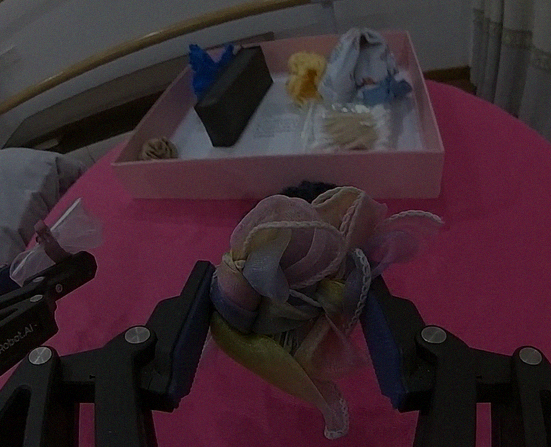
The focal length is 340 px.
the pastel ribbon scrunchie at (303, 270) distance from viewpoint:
0.11 m
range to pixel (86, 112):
1.29 m
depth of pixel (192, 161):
0.27 m
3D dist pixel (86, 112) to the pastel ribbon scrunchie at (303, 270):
1.54 m
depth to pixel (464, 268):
0.21 m
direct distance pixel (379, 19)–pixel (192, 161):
1.54 m
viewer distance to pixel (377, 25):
1.39 m
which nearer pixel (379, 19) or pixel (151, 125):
Pixel (151, 125)
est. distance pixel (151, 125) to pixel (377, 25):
1.49 m
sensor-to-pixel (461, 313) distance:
0.19 m
